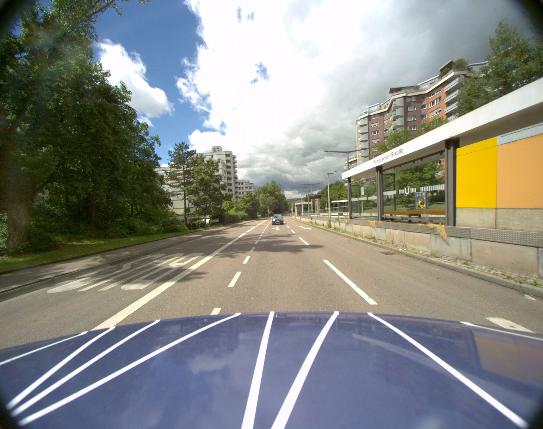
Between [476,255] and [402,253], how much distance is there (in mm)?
2175

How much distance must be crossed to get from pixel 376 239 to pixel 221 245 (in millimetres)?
8072

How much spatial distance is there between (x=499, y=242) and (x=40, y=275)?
11.8m

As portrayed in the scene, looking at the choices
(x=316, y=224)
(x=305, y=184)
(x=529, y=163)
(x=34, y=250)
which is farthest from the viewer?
(x=305, y=184)

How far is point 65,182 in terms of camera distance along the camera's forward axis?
9.34m

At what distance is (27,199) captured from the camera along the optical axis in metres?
8.02

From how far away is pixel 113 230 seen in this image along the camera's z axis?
1502 cm

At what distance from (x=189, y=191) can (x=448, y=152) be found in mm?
25414

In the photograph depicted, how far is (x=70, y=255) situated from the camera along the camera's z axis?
307 inches

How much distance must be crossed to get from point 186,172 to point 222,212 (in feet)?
28.6

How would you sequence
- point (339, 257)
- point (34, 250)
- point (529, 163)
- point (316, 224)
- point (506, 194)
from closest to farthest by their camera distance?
1. point (529, 163)
2. point (506, 194)
3. point (339, 257)
4. point (34, 250)
5. point (316, 224)

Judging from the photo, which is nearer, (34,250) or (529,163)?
(529,163)

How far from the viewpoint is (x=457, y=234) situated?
5066mm

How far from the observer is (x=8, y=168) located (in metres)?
7.41

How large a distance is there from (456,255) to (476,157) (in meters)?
2.52

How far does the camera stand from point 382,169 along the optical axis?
28.4 feet

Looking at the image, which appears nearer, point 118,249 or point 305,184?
point 118,249

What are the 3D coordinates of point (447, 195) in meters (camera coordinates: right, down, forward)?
(4.91, -0.59, 5.35)

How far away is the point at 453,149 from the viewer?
200 inches

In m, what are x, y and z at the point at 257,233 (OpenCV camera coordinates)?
(-1.27, 1.46, 16.44)

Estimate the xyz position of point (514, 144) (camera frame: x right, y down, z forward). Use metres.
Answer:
(4.80, -1.43, 3.78)

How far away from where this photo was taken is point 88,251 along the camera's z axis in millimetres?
8615

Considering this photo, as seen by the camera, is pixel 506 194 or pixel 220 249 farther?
pixel 220 249
